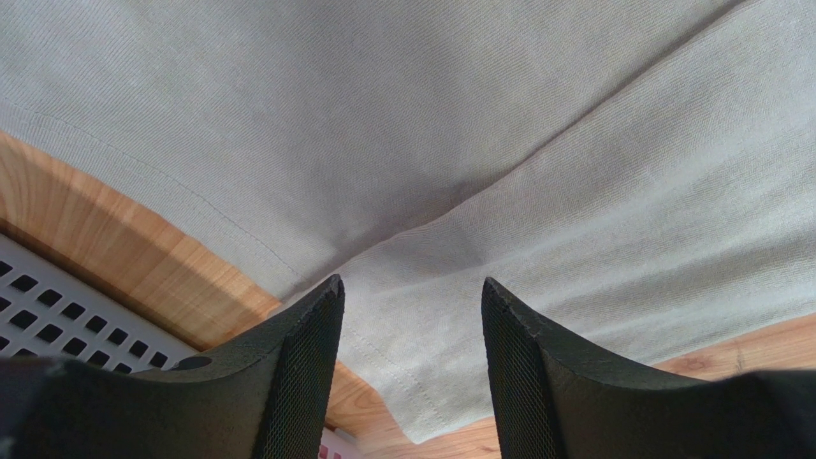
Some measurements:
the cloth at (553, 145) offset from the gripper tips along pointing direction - 1.9 centimetres
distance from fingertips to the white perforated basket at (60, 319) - 15.4 centimetres
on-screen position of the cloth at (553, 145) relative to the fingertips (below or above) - above
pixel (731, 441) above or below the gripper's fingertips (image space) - below
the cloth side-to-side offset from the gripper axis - 4.2 centimetres right
